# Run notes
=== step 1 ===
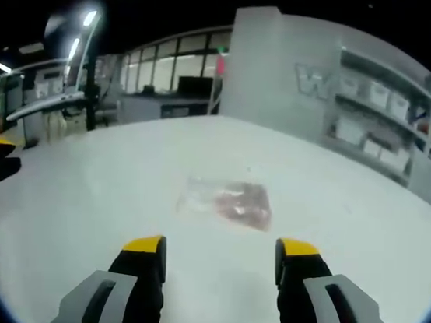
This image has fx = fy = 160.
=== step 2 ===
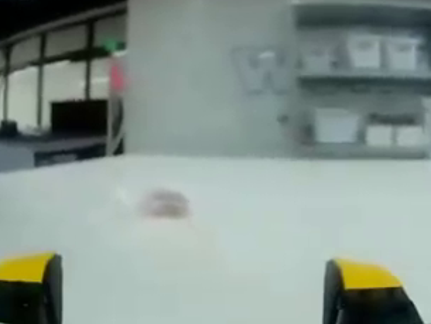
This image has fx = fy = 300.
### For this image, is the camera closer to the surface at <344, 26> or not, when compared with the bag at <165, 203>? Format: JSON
{"result": false}

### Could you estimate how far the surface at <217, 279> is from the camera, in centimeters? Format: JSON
{"result_cm": 26.3}

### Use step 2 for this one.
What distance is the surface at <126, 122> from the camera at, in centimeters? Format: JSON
{"result_cm": 337.2}

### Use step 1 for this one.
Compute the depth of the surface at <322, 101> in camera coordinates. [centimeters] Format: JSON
{"result_cm": 166.5}

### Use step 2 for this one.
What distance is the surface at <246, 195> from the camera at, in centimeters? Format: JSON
{"result_cm": 59.7}

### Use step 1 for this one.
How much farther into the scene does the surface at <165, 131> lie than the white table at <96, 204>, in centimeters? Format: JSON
{"result_cm": 36.5}

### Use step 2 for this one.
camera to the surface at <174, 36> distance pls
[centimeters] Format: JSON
{"result_cm": 315.7}

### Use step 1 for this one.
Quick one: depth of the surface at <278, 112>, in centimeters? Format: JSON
{"result_cm": 210.5}

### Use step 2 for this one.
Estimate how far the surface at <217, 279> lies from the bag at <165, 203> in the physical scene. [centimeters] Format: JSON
{"result_cm": 20.9}

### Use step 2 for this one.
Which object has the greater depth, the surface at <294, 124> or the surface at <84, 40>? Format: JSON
{"result": "surface at <84, 40>"}

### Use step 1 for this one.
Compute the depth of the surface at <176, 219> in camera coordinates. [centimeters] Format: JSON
{"result_cm": 19.0}

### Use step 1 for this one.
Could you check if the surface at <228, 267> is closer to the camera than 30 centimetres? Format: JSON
{"result": true}

